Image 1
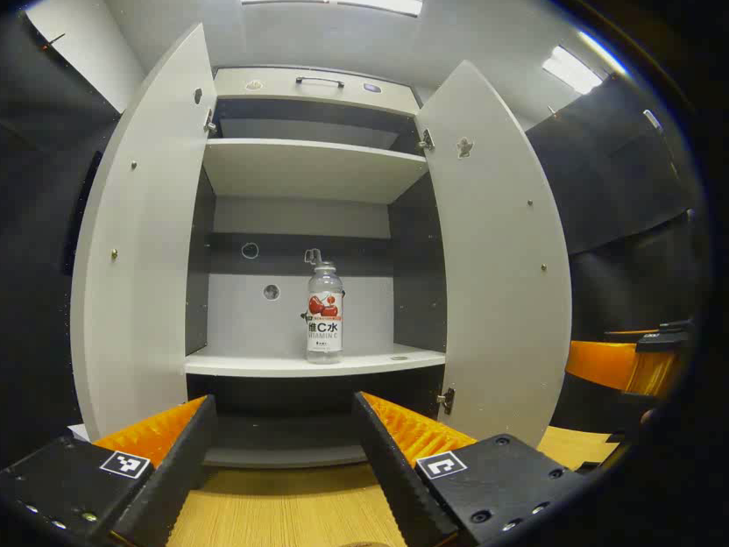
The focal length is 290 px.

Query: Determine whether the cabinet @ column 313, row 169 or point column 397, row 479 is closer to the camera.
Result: Point column 397, row 479.
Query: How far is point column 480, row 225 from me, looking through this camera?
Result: ~17.3 inches.
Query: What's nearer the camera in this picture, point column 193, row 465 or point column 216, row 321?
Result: Point column 193, row 465.
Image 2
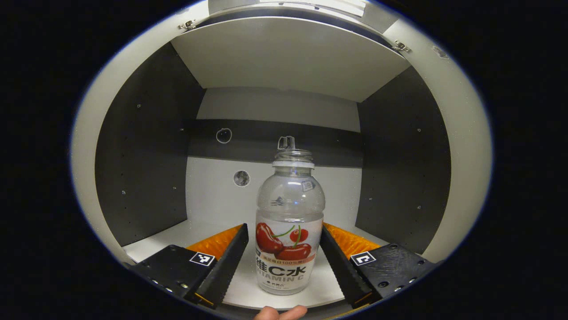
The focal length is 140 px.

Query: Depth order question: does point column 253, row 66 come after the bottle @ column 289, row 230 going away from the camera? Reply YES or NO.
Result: YES.
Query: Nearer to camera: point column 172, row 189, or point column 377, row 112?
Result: Point column 172, row 189.
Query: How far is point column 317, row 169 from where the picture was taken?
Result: ~13.7 inches.
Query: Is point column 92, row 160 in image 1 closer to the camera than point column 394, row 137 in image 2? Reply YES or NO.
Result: NO.
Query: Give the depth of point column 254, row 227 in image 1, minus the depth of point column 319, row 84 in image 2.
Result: 13.4 inches.
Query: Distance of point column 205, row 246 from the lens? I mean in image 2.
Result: ~3.3 inches.
